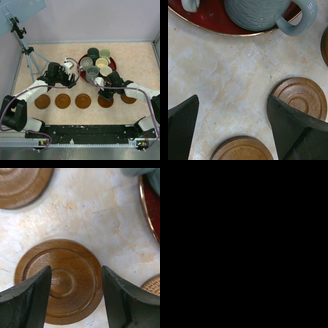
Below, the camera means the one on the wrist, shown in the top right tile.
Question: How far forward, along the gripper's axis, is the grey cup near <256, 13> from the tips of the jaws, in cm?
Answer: About 10.5 centimeters.

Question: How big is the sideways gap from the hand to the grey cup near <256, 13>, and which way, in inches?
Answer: 1.2 inches right.

